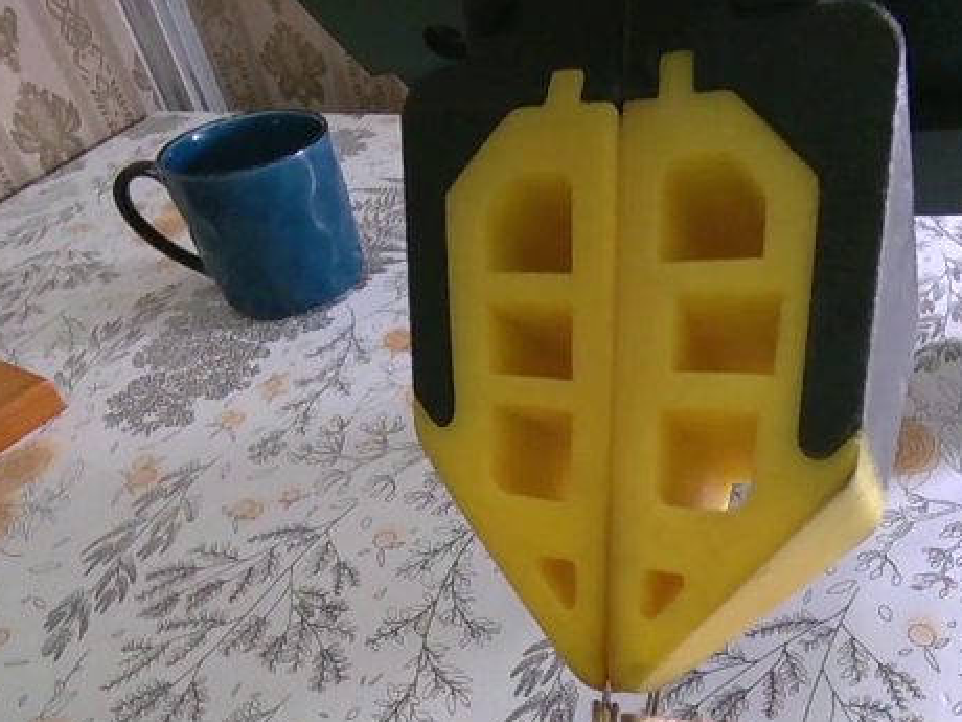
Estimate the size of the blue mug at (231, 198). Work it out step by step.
Actual size ≈ 11.2 cm
Edge pixels: (208, 124), (270, 319)
Size in pixels = sqrt((270 - 208)^2 + (319 - 124)^2) = 205 px
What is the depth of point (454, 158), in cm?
8.8
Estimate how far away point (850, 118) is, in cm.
7.1
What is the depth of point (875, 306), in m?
0.07
